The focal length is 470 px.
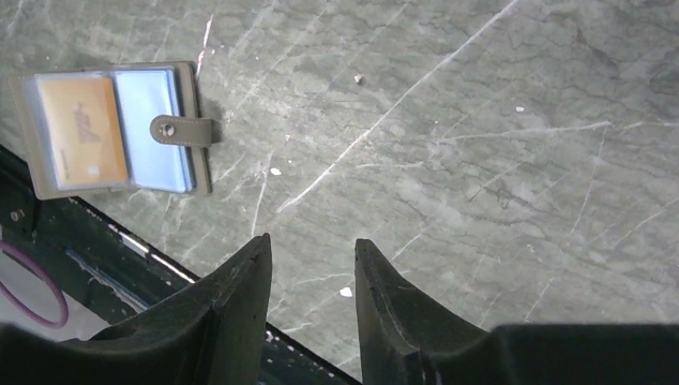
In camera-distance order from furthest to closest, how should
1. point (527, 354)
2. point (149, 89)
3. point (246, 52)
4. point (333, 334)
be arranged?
point (333, 334), point (149, 89), point (246, 52), point (527, 354)

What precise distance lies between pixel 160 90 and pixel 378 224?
191 mm

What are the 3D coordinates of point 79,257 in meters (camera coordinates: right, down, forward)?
(-0.265, 0.067, 0.466)

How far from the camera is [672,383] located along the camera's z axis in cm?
3.1

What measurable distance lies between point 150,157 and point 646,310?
1.190 ft

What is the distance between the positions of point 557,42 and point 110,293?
0.446 meters

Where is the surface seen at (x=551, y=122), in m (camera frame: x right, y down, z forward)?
(0.120, -0.040, 0.265)

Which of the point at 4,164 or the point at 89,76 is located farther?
the point at 4,164

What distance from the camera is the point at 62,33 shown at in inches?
14.86

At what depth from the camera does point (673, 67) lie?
0.236 m

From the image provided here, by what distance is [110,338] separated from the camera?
2.69 inches

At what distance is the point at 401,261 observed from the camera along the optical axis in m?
0.332

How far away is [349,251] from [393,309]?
0.259 m

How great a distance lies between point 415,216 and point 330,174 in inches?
2.58

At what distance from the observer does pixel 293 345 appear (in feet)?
1.312

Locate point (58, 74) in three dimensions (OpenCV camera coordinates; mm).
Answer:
(-219, -92, 353)

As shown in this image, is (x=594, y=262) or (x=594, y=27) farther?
(x=594, y=262)

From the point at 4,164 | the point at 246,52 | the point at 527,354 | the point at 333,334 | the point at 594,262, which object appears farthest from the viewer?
the point at 4,164

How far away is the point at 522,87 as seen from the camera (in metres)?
0.265

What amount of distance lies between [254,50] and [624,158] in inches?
9.37

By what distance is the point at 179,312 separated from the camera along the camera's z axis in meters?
0.084

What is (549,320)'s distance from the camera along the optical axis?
30.6cm

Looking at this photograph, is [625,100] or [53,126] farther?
[53,126]
